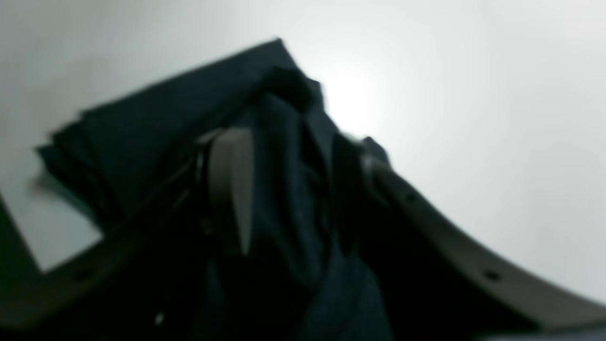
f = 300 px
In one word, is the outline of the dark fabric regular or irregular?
Irregular
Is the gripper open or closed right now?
I can't tell for sure, because the dark, blurry shapes blend in with the fabric.
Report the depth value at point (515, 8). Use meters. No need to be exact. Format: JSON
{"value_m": 0.29}
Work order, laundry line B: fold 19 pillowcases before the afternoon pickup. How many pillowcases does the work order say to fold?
19 pillowcases
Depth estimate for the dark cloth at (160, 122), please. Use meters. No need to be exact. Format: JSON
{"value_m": 0.17}
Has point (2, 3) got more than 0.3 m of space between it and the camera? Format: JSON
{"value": false}
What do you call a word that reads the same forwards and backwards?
It is called a palindrome.
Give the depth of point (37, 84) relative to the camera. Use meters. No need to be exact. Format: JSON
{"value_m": 0.17}
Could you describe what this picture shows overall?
A dark, crumpled piece of fabric lies on a plain, pale surface. The picture is quite blurry, and dark shapes run in from the bottom edge. A dark greenish patch also shows at the lower left.
